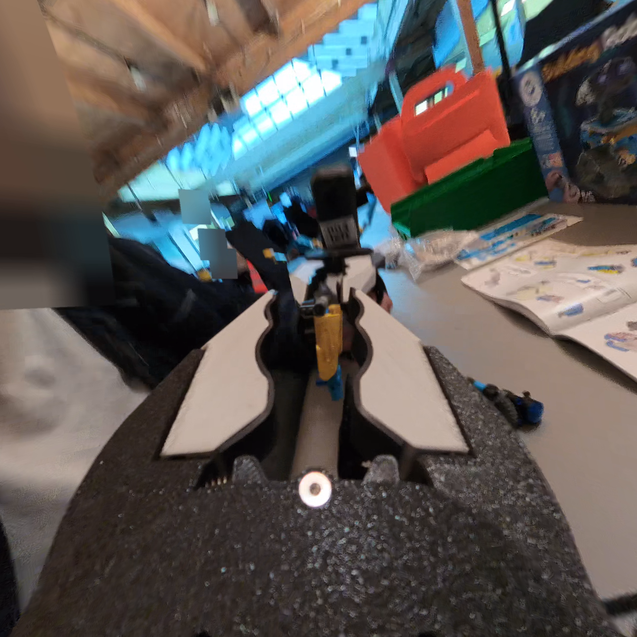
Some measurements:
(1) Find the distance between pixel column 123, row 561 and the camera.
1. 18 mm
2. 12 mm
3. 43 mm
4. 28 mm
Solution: 3.
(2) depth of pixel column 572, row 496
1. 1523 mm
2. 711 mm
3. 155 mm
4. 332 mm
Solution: 3.
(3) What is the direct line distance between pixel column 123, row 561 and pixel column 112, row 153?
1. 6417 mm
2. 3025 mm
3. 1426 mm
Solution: 1.
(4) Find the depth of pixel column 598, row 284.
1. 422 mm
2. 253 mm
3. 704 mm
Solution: 2.
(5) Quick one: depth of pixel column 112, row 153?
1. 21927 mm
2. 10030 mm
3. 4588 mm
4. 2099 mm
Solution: 3.
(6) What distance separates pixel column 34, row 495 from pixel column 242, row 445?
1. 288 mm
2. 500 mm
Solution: 1.
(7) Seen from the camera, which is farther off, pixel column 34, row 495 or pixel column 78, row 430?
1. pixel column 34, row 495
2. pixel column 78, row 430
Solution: 2.
